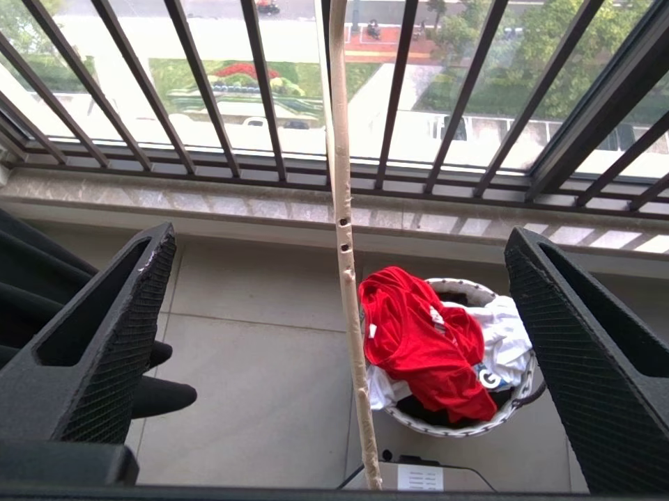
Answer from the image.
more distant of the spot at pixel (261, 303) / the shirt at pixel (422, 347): The spot at pixel (261, 303)
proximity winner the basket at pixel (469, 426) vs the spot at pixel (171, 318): The basket at pixel (469, 426)
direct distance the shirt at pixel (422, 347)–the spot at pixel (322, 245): 0.52 m
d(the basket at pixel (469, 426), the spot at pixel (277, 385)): 0.58 m
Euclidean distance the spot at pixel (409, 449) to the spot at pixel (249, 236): 0.78 m
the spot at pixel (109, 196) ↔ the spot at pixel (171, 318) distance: 0.42 m
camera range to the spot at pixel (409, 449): 1.29 m
